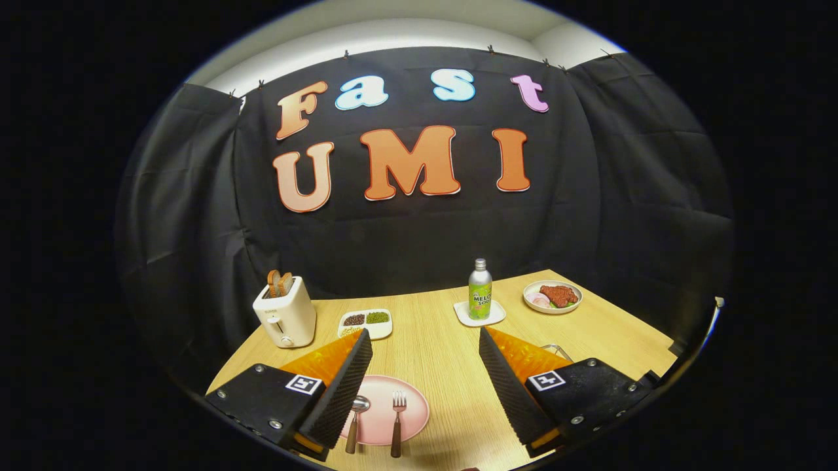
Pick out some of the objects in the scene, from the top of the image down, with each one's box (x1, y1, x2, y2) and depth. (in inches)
1. blue letter: [335, 76, 389, 111], 24.7 in
2. orange letter: [276, 80, 327, 140], 24.3 in
3. orange letter: [360, 126, 460, 201], 28.3 in
4. orange letter: [492, 129, 530, 192], 30.0 in
5. orange letter: [273, 142, 335, 213], 29.3 in
6. green bottle: [469, 258, 492, 320], 20.1 in
7. white toaster: [253, 276, 316, 348], 16.5 in
8. white divided dish: [454, 300, 506, 327], 21.8 in
9. white divided dish: [337, 309, 393, 340], 20.5 in
10. fork: [390, 391, 407, 458], 11.3 in

